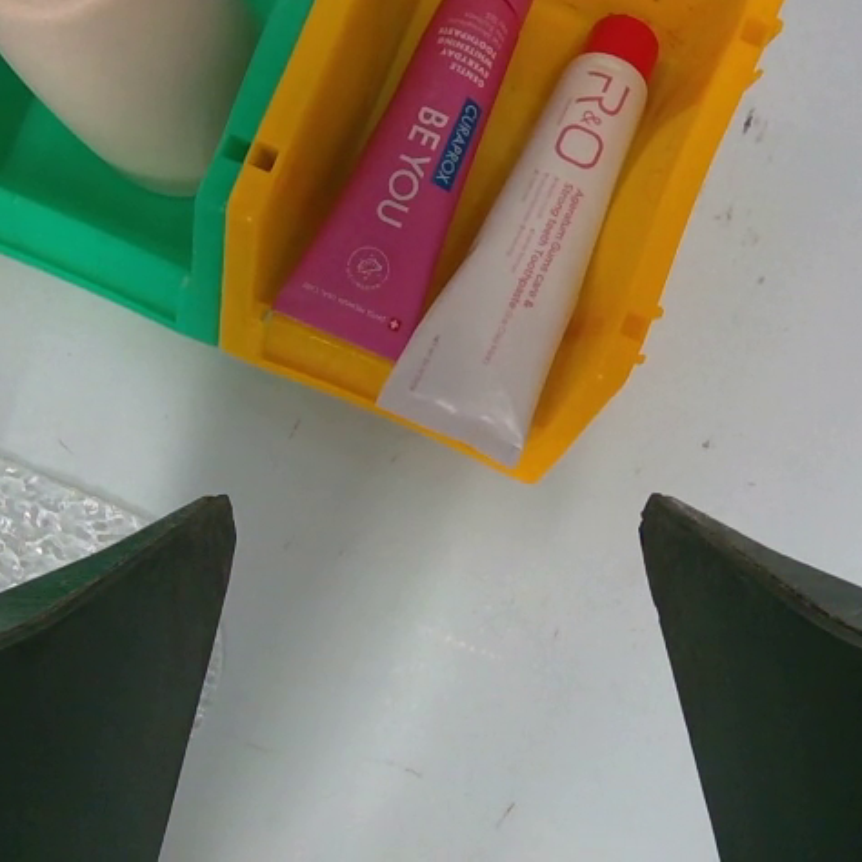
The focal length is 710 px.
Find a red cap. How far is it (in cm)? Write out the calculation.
Position in the image: (621, 35)
Opposite edges: (595, 27), (656, 56)
Span in the image = √((656 − 595)² + (56 − 27)²) = 68 px
Physical span ≈ 2.4 cm
Distance from the camera = focal length × physical span / span in the image = 710 × 2.4 / 68 = 25.1 cm
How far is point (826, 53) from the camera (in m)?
0.275
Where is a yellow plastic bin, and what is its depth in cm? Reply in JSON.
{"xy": [362, 33], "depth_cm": 20.9}
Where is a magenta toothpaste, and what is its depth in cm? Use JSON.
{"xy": [357, 288], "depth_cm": 22.7}
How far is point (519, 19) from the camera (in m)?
0.244
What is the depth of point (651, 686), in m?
0.283
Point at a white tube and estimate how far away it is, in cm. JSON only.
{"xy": [466, 379], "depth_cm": 22.3}
